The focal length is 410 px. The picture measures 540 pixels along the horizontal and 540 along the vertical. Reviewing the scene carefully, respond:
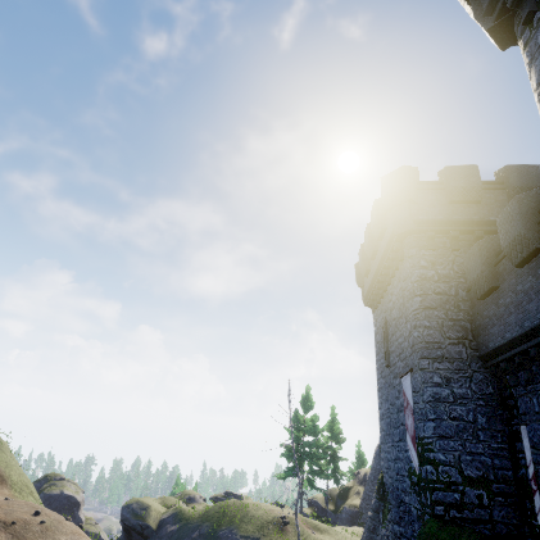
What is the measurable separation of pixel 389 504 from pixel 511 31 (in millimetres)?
20400

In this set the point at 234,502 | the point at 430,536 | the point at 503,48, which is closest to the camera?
the point at 503,48

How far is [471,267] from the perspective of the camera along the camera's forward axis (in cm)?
1624

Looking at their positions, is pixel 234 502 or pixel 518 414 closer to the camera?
pixel 518 414

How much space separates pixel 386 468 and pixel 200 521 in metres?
12.8

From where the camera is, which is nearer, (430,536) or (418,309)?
(430,536)

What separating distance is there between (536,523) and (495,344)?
5.54 metres

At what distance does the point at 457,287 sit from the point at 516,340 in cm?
427

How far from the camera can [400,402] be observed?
64.9 ft

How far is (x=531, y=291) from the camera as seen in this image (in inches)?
515

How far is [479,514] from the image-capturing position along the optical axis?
14637 millimetres

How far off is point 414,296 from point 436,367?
9.91 feet

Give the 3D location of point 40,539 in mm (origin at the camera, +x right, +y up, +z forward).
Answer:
(-7279, -8490, 12759)

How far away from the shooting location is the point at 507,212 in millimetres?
13519

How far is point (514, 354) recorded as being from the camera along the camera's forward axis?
46.7ft

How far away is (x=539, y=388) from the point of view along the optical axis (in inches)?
533

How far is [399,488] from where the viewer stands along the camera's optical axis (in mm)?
19730

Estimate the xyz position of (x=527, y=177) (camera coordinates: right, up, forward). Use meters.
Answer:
(11.29, 4.11, 18.76)

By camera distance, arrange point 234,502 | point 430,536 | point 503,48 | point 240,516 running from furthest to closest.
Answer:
point 234,502 > point 240,516 > point 430,536 > point 503,48

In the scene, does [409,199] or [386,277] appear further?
[386,277]

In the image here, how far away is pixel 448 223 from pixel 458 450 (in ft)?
30.3

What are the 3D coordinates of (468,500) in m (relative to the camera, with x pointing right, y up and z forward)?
(6.77, -7.90, 14.81)

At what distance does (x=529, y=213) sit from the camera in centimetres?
1282
